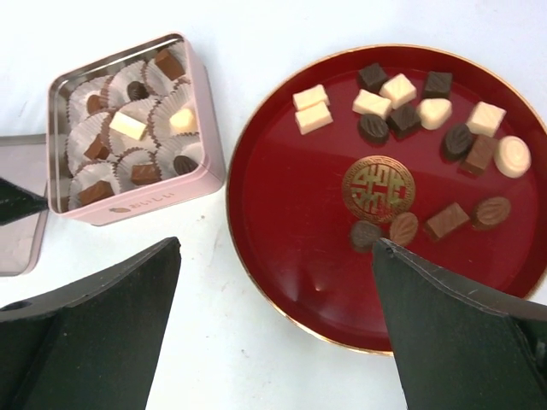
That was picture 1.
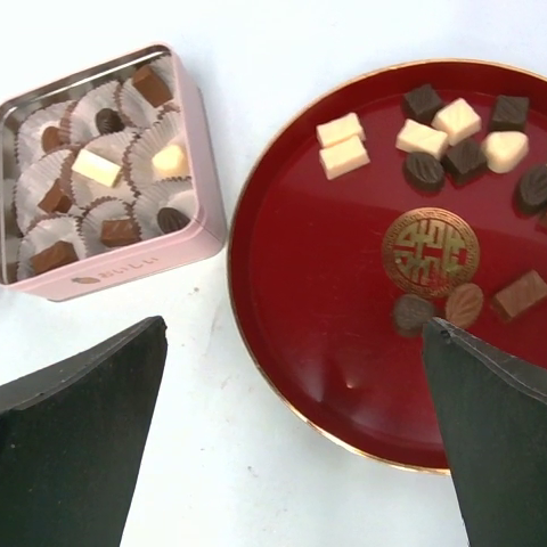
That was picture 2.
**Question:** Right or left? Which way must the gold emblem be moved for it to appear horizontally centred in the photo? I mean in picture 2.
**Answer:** left

